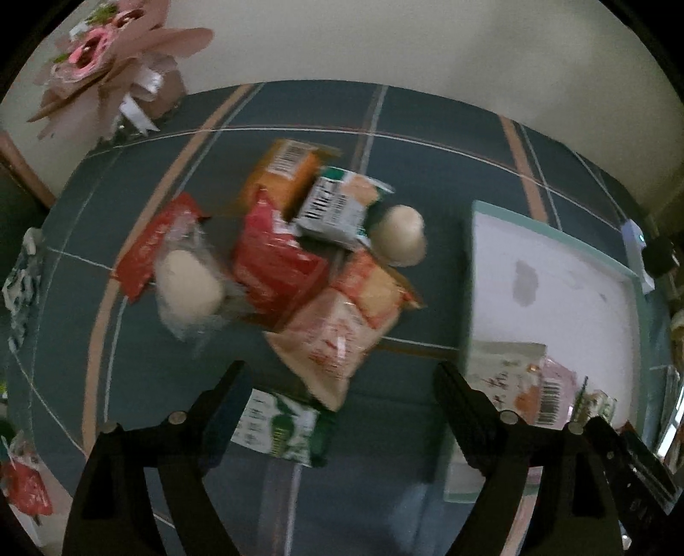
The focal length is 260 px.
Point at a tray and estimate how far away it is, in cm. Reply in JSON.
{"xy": [556, 240], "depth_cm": 19.0}
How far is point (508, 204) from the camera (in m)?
0.227
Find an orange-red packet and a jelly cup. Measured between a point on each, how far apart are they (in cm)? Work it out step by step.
Orange-red packet: pixel (346, 325), depth ≈ 15.6 cm
Jelly cup: pixel (402, 240), depth ≈ 18.6 cm
Gap across the image ≈ 7.2 cm
Depth gap = 18.6 - 15.6 = 3.0 cm
Straight-line distance = √(gap across the image² + depth gap²) = √(7.2² + 3.0²) = 7.8 cm
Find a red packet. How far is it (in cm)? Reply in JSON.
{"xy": [274, 265], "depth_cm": 15.7}
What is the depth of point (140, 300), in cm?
20.1
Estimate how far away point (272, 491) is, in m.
0.150
